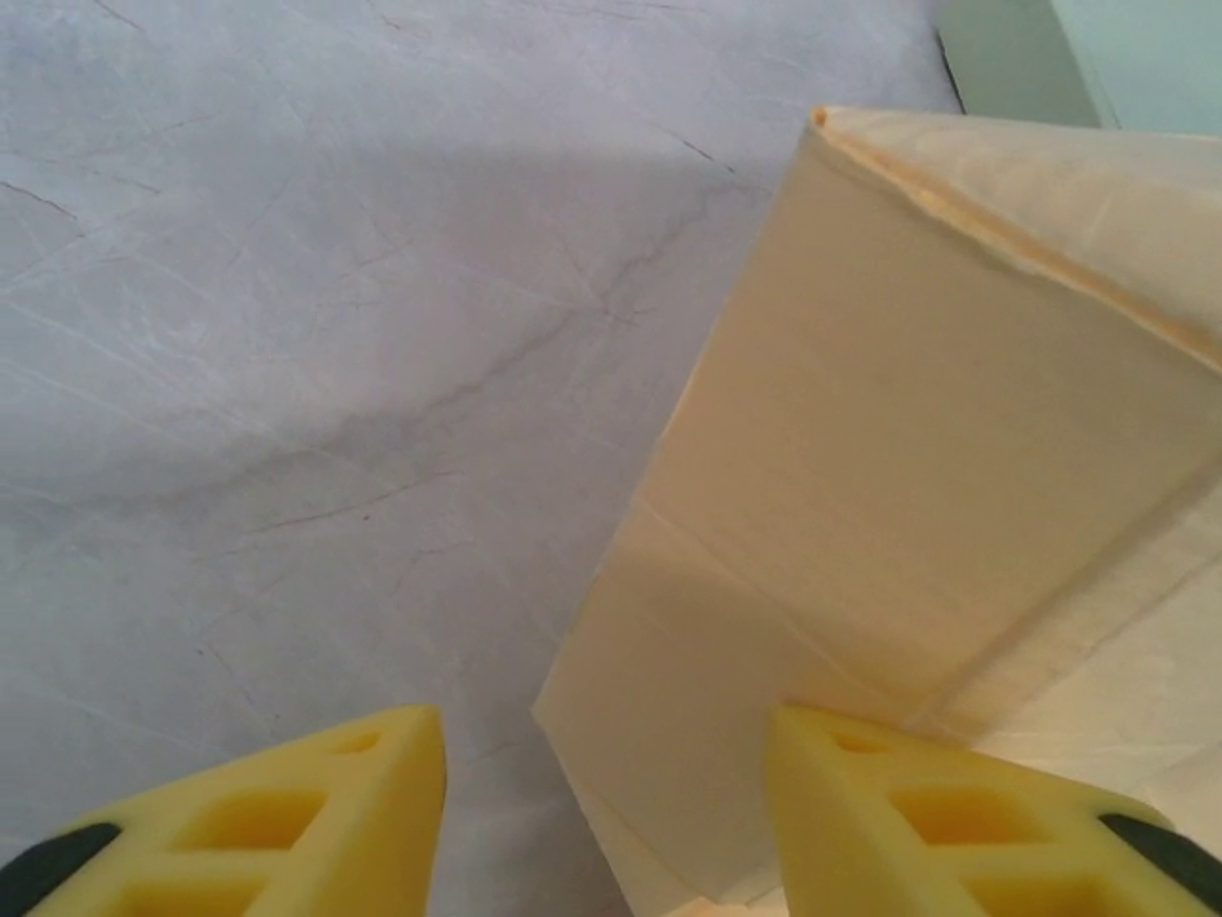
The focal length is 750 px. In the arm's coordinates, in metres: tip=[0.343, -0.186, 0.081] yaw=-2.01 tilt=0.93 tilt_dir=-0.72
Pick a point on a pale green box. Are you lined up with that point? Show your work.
Pale green box: pixel (1135, 65)
Going straight down, the gripper lands at: (493, 765)
Error right in the picture ~ 0.187 m
Error up in the picture ~ 0.209 m
Picture right, in the arm's axes = (cos(yaw), sin(yaw)) = (cos(-2.01), sin(-2.01)) = (-0.425, -0.905)
Picture up, in the arm's axes = (-sin(yaw), cos(yaw)) = (0.905, -0.425)
Move = error right * picture right + error up * picture up = 0.187 * (-0.425, -0.905) + 0.209 * (0.905, -0.425) = (0.110, -0.258) m
Goal = tip + move = (0.343, -0.186) + (0.110, -0.258) = (0.453, -0.444) m
Length of the move = sqrt(0.110**2 + (-0.258)**2) = 0.280 m
Lined up (within 0.02 m)? 0.280 >= 0.02, so no
